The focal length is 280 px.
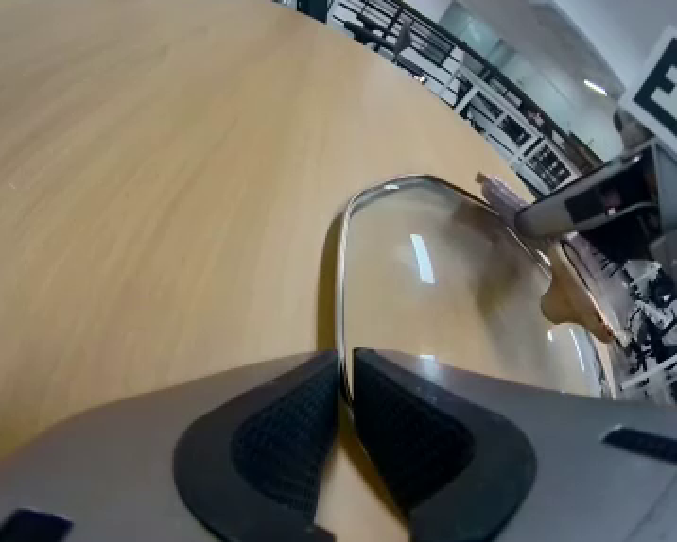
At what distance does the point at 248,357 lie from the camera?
10.9cm

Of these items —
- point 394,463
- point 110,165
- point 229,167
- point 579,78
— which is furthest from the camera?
point 579,78

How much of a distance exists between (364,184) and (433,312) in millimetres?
109

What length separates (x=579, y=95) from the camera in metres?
3.218

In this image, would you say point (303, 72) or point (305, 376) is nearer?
point (305, 376)

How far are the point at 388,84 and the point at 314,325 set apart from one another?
0.470m

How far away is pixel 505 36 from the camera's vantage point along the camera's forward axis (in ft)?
9.767

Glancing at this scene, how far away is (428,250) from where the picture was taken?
19.5cm

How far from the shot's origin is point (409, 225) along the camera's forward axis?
0.669 feet

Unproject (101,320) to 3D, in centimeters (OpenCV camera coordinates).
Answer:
(-8.5, 2.1, 8.7)

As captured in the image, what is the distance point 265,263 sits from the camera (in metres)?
0.134

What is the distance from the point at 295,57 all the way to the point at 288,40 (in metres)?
0.078

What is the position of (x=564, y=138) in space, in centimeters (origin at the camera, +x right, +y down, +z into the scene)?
(319.5, -171.9, 309.5)

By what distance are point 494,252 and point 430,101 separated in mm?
426

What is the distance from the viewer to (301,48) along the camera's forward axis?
339 mm

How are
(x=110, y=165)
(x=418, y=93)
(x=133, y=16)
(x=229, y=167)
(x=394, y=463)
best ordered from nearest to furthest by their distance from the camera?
(x=394, y=463) → (x=110, y=165) → (x=229, y=167) → (x=133, y=16) → (x=418, y=93)

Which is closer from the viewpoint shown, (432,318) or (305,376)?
(305,376)

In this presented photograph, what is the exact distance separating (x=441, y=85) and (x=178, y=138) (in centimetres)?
378.3

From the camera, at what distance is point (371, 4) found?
8.065ft

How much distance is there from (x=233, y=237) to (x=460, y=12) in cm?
490.4

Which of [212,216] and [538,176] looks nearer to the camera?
[212,216]

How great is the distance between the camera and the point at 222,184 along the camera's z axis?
0.146 meters

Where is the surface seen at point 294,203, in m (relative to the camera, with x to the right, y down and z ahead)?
(-0.027, -0.040, 0.165)
